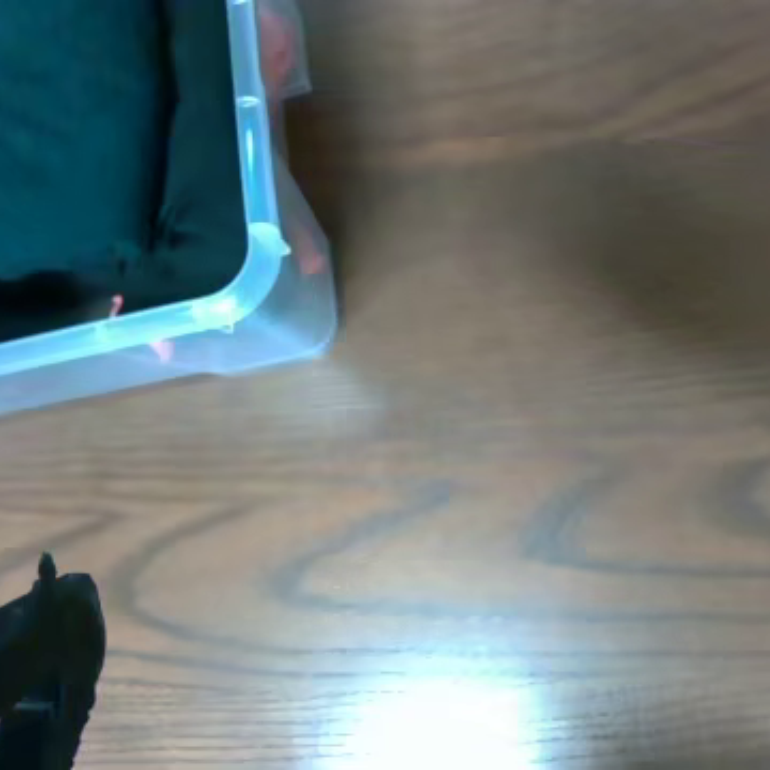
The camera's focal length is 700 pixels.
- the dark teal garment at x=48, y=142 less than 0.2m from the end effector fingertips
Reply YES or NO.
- NO
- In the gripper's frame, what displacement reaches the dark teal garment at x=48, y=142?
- left 0.155m, up 0.045m and forward 0.210m
